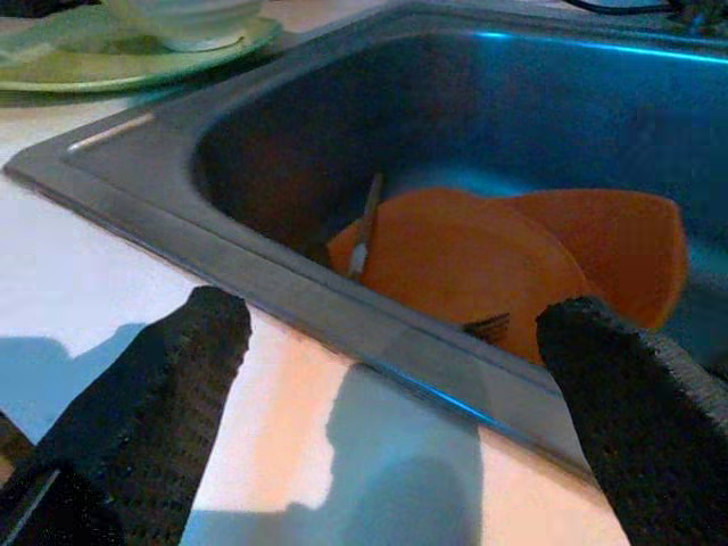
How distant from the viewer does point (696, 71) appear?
35.0 cm

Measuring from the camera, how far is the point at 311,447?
11.8 centimetres

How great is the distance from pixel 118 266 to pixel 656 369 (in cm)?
17.4

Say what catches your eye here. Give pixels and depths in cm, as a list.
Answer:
- fork (362, 233): 41.5 cm

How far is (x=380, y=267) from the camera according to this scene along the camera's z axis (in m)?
0.379

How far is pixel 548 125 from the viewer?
427 mm

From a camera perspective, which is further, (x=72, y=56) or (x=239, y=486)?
(x=72, y=56)

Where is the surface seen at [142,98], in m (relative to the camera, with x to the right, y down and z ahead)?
(-0.140, -0.112, 0.293)

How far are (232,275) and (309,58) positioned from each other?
0.851ft

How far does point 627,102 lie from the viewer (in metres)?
0.384

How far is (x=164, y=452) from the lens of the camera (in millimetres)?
66

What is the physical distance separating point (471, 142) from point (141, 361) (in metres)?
0.450

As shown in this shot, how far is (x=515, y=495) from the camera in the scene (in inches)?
4.14

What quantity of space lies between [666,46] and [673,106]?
0.155 ft

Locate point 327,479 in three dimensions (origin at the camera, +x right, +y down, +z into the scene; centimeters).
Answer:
(-0.8, 5.1, 11.2)

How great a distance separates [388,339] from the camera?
0.138 m

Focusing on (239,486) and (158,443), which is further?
(239,486)

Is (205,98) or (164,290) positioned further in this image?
(205,98)
